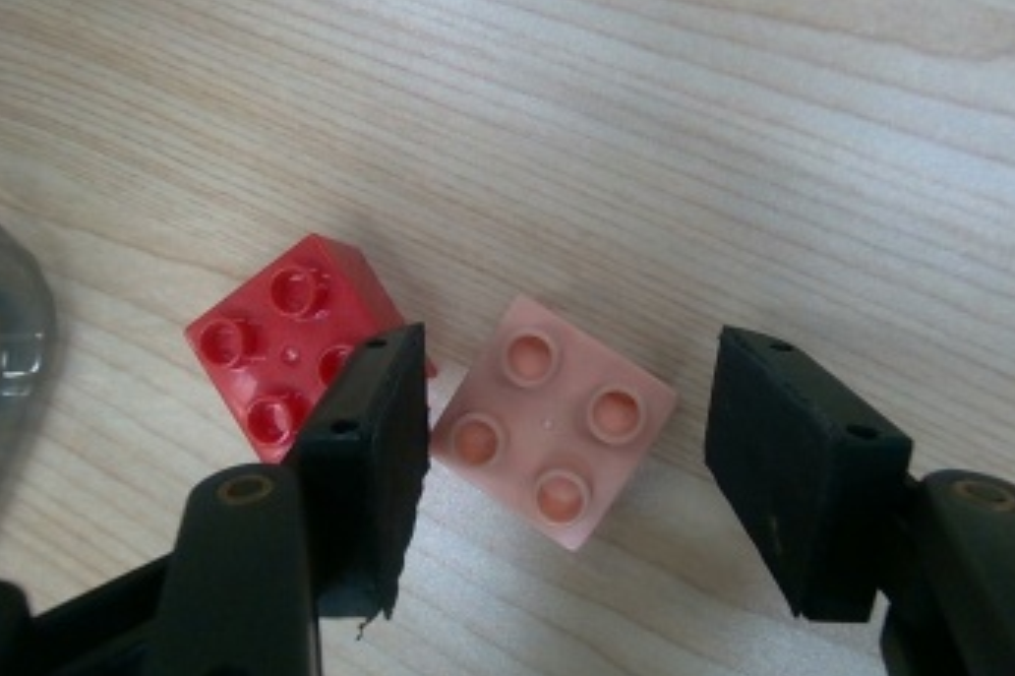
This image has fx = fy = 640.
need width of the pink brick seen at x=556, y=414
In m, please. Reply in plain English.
To grasp the pink brick seen at x=556, y=414, the gripper must open about 0.031 meters.
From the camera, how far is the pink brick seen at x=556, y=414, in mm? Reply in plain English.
From the viewpoint of this photo, the pink brick seen at x=556, y=414 is 106 millimeters away.
